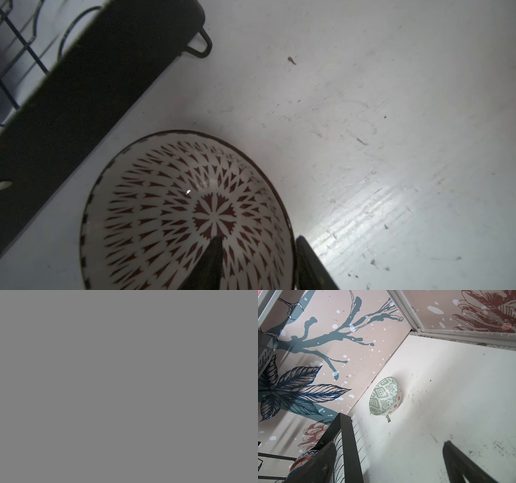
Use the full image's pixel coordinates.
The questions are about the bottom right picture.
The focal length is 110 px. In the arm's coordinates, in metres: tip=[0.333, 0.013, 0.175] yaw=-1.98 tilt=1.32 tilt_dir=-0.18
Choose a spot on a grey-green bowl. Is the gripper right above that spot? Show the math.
Grey-green bowl: pixel (384, 397)
Going straight down, the gripper lands at: (451, 470)
Gap right in the image ≈ -0.141 m
Gap up in the image ≈ 0.204 m
Image right, in the arm's axes = (cos(yaw), sin(yaw)) = (cos(-1.98), sin(-1.98)) = (-0.398, -0.917)
Image up, in the arm's axes = (-sin(yaw), cos(yaw)) = (0.917, -0.398)
Move = gap right × image right + gap up × image up = -0.141 × (-0.398, -0.917) + 0.204 × (0.917, -0.398) = (0.243, 0.048) m
Goal = tip + move = (0.333, 0.013) + (0.243, 0.048) = (0.576, 0.061) m
Length of the move = √(0.243² + 0.048²) = 0.248 m
Lined up (within 0.02 m)? 0.248 ≥ 0.02, so no
